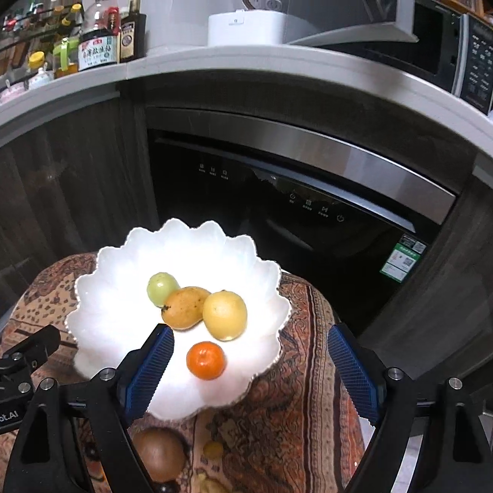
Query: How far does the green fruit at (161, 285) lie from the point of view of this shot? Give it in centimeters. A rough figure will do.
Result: 30 centimeters
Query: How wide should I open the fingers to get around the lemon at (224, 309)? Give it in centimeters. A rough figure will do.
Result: 6 centimeters
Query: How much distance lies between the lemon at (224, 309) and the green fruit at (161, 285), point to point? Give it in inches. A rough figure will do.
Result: 4 inches
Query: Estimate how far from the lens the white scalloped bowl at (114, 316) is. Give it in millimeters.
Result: 289 millimeters
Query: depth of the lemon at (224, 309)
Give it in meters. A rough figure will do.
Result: 0.28 meters
